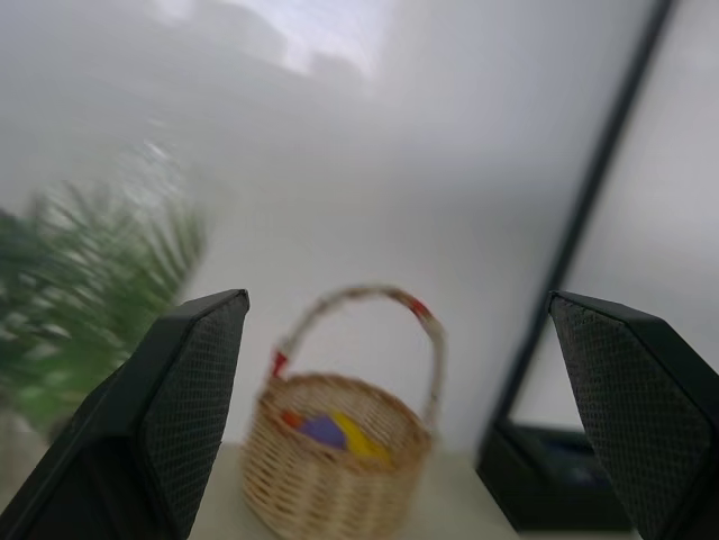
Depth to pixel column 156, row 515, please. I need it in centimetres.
about 6.5 centimetres
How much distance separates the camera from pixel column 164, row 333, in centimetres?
about 7.3 centimetres
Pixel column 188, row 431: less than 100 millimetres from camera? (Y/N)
Y
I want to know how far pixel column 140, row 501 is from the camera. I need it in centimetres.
about 6.3 centimetres
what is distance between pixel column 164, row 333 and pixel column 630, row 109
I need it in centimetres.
about 78.5 centimetres
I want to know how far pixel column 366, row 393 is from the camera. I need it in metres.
about 0.564 metres
